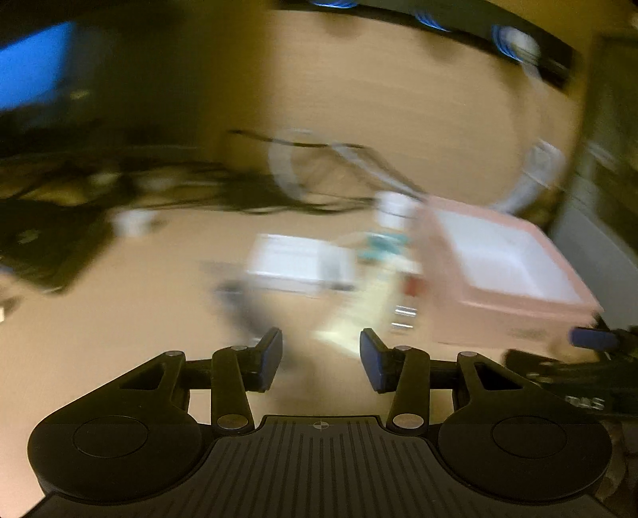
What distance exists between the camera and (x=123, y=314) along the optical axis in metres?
0.21

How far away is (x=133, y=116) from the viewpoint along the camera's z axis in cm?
36.2

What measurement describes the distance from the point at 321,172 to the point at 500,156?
311mm

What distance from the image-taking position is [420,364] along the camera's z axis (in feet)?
0.28

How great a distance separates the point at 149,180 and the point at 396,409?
0.50 m

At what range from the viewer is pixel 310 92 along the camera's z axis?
1.321 feet

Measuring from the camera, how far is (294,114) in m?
0.42

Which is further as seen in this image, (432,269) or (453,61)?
(453,61)

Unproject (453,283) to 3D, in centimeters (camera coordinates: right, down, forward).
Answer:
(11.9, 2.0, 25.4)

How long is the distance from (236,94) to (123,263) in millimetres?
314

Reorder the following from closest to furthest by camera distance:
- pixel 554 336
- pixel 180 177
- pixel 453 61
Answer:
pixel 554 336 → pixel 453 61 → pixel 180 177

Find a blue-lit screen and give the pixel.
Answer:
(31, 67)

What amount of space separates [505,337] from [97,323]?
0.37 meters

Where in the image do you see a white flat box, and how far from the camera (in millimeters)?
(295, 259), 275 millimeters

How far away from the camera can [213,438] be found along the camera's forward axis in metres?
0.06

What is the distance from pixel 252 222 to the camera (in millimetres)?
361

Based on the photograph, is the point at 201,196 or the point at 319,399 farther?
the point at 201,196

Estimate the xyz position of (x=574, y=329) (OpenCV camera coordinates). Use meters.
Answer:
(0.281, 0.076, 0.238)

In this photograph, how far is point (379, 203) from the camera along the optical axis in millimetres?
455
